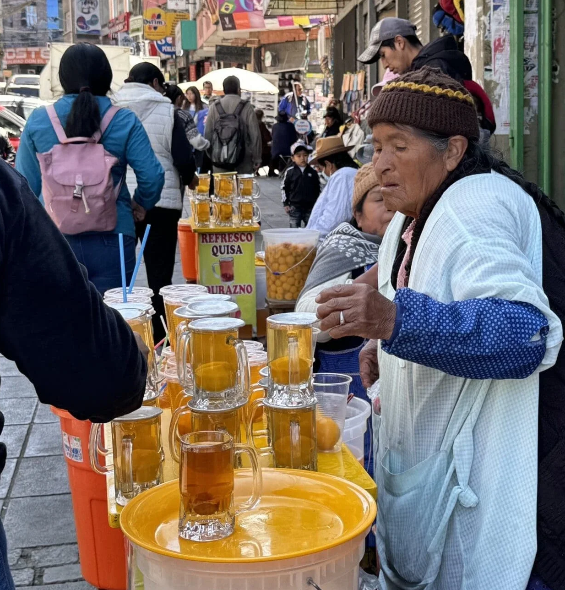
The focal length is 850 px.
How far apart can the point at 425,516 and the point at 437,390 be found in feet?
1.02

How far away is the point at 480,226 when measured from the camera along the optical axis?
1896 mm

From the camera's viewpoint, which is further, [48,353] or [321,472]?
[321,472]

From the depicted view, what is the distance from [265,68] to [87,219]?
29.8 meters

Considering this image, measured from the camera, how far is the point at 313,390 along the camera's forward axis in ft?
7.01

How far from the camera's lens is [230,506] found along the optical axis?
1.58 metres

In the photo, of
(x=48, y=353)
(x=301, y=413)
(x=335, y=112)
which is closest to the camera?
(x=48, y=353)

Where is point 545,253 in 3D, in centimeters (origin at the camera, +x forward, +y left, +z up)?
(199, -62, 10)

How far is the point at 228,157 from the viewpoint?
1171cm

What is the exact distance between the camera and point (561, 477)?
1.90 metres

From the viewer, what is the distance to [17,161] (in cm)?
483

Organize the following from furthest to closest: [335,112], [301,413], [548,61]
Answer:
1. [335,112]
2. [548,61]
3. [301,413]

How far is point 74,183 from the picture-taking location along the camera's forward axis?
4498 mm

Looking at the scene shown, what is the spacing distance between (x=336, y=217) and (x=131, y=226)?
4.74 feet

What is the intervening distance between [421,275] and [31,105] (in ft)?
81.7

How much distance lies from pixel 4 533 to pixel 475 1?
4.41 m

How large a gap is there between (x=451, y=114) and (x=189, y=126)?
282 inches

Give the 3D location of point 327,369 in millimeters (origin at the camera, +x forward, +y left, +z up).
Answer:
(4172, -222, -369)

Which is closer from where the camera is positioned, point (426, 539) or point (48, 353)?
point (48, 353)

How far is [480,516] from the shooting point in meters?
1.95

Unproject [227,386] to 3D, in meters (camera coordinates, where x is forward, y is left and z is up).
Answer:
(2.01, 0.13, -0.22)

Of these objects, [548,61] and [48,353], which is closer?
[48,353]

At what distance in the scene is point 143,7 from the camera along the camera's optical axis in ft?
145
